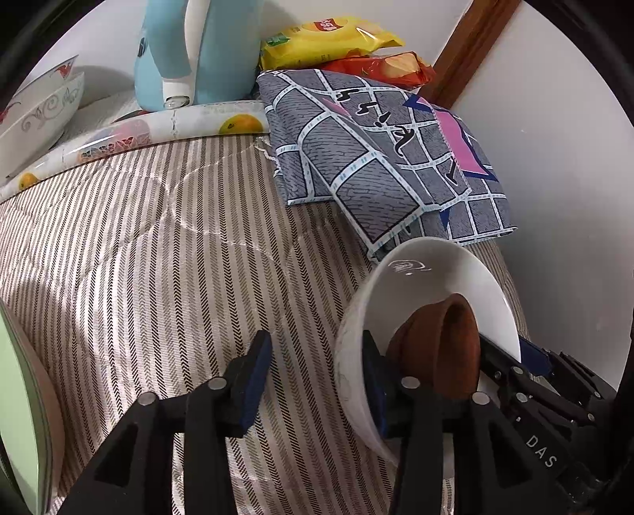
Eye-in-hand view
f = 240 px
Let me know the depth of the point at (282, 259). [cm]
approx. 15.3 centimetres

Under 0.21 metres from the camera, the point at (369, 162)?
yes

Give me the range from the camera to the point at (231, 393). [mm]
approx. 73 millimetres

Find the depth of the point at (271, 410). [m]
approx. 0.114 metres

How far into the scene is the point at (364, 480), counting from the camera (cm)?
approx. 10.5 centimetres

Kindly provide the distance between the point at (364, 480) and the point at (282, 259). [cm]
approx. 15.1 centimetres

